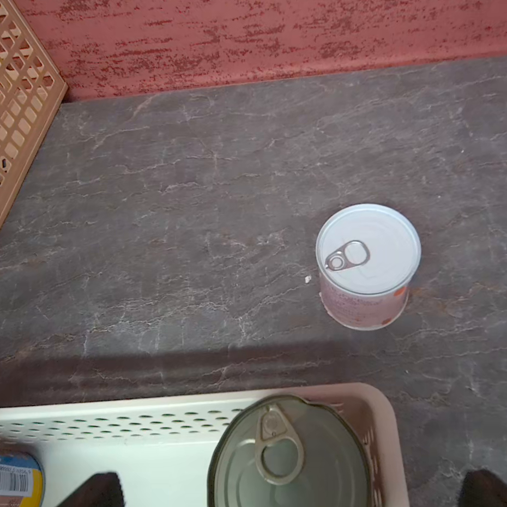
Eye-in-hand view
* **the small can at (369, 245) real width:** 2.7 in
